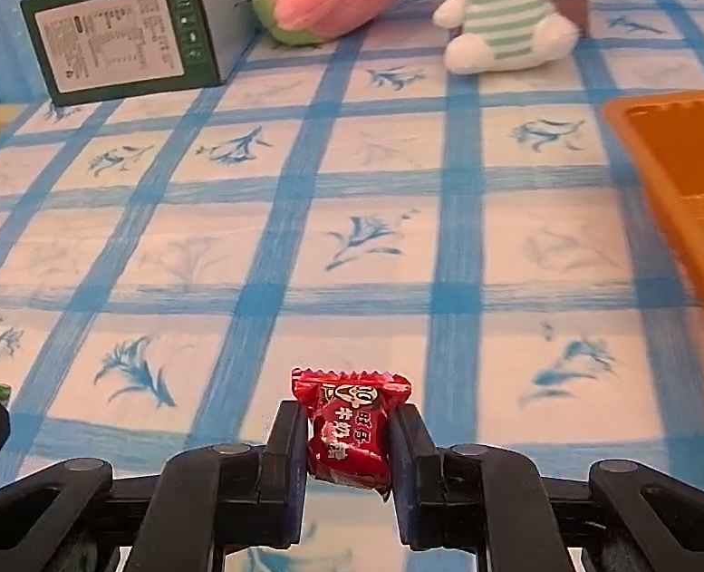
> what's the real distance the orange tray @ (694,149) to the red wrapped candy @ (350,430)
The 3D distance between the orange tray @ (694,149) and the red wrapped candy @ (350,430) comes to 14.0in.
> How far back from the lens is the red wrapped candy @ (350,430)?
The range from the camera to the red wrapped candy @ (350,430) is 5.4in.
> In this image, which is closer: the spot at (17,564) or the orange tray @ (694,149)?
Of the two, the spot at (17,564) and the orange tray @ (694,149), the one nearest the camera is the spot at (17,564).
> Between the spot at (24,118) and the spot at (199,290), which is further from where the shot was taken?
Ranking the spot at (199,290) and the spot at (24,118) by depth, the farther comes out as the spot at (24,118).
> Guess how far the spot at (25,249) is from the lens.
As far as I can tell, the spot at (25,249) is 18.9in from the camera.
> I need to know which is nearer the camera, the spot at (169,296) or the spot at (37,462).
Looking at the spot at (169,296) and the spot at (37,462), the camera sits closer to the spot at (37,462).
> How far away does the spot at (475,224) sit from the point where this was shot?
Relative to the camera, the spot at (475,224) sits at a depth of 16.7in.
